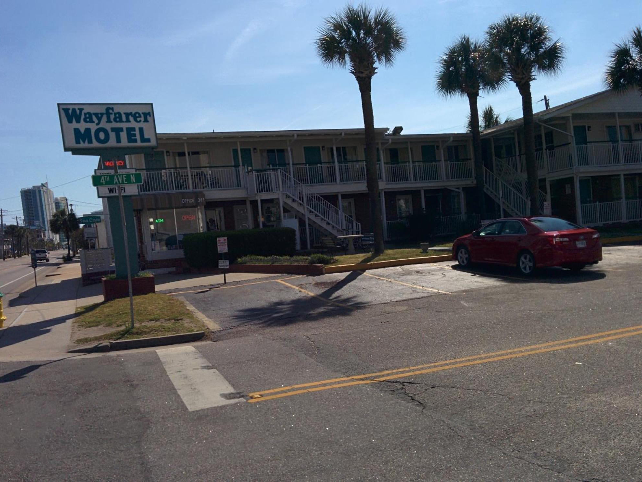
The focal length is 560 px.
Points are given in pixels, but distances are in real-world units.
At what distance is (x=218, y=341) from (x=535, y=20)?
21209 mm

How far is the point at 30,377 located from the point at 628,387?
278 inches

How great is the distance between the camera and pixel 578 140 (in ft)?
93.4

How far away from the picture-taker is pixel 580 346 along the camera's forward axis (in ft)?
23.5

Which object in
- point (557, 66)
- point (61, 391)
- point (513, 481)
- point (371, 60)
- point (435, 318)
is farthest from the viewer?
point (557, 66)

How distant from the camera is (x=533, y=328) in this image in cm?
836

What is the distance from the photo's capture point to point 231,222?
88.9ft

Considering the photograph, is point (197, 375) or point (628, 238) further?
point (628, 238)

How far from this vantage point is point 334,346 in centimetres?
817

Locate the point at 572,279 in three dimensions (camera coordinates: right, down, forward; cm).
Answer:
(575, 89, 1288)

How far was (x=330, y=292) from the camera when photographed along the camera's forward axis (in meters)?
13.5

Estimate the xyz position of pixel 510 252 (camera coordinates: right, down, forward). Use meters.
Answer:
(4.76, 0.30, 14.20)

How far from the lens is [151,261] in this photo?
2387 centimetres

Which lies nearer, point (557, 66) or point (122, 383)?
point (122, 383)

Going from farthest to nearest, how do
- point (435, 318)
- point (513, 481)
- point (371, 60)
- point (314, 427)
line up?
point (371, 60) → point (435, 318) → point (314, 427) → point (513, 481)

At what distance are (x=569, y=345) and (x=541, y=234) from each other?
6577 millimetres

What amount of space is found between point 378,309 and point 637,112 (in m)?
23.4

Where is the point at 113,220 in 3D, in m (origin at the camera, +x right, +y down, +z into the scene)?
(-5.31, -0.51, 14.36)

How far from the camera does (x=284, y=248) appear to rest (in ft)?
73.9

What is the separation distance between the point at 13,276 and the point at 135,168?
63.2ft

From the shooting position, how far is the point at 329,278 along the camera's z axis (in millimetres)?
15563

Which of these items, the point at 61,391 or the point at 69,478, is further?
the point at 61,391

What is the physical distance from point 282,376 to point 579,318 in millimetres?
4990
